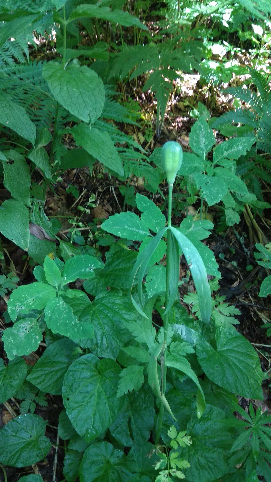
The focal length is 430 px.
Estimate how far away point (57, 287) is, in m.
0.50
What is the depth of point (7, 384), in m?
0.51
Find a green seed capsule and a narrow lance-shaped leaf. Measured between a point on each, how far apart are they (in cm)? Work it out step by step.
Green seed capsule: at (171, 160), depth ≈ 31.9 cm
Narrow lance-shaped leaf: at (197, 274), depth ≈ 34.4 cm
Gap in the image plane ≈ 8.9 cm
Depth gap = 34.4 − 31.9 = 2.5 cm
Distance = √(gap in the image plane² + depth gap²) = √(8.9² + 2.5²) = 9.2 cm
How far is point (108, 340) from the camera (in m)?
0.50
